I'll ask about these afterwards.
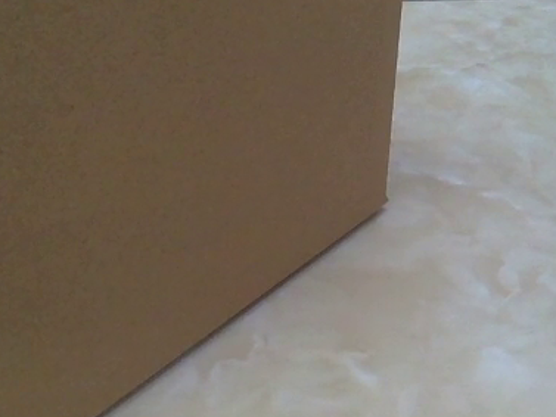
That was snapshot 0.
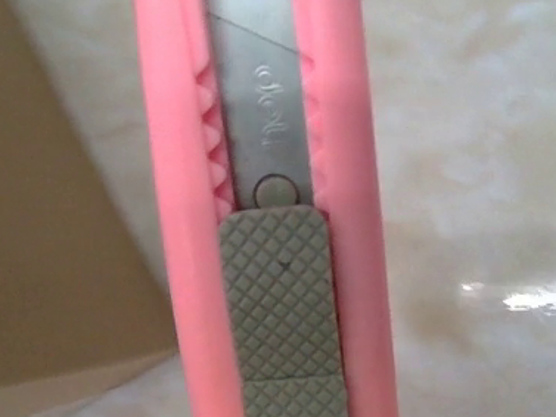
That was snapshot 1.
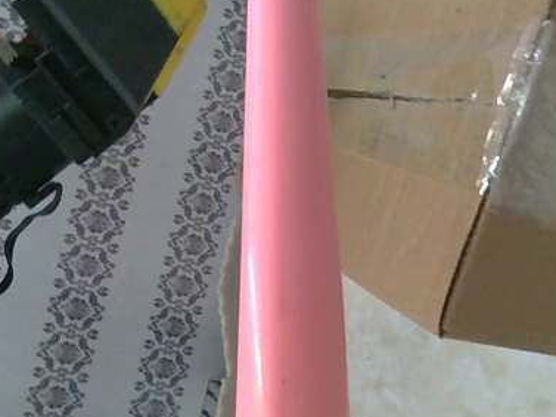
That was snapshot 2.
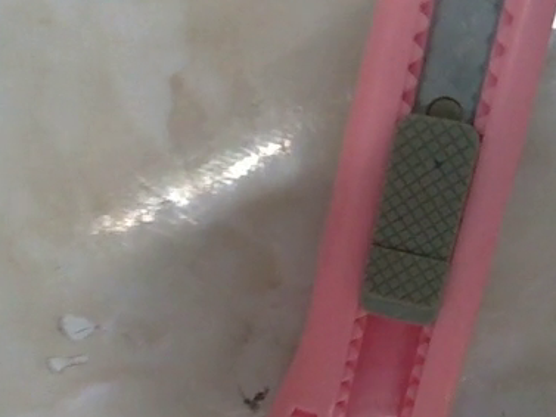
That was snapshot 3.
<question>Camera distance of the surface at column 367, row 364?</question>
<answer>10.5 centimeters</answer>
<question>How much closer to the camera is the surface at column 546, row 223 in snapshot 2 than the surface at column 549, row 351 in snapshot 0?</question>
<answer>4.4 centimeters</answer>
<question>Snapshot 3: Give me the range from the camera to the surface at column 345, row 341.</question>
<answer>10.4 centimeters</answer>
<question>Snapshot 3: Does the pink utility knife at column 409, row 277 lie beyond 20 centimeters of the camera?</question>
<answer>No</answer>
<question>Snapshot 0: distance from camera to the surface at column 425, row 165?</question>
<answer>29.2 centimeters</answer>
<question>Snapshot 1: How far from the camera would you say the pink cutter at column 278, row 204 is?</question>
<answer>7.1 centimeters</answer>
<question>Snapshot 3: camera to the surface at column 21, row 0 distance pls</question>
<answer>11.6 centimeters</answer>
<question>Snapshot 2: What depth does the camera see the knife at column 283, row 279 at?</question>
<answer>6.6 centimeters</answer>
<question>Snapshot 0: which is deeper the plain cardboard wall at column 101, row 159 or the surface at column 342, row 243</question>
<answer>The surface at column 342, row 243</answer>
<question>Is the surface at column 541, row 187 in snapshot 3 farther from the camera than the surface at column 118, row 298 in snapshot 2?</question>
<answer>No</answer>
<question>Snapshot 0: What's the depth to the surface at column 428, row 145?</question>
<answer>30.6 centimeters</answer>
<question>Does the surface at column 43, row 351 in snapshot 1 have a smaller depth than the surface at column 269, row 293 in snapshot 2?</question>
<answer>No</answer>
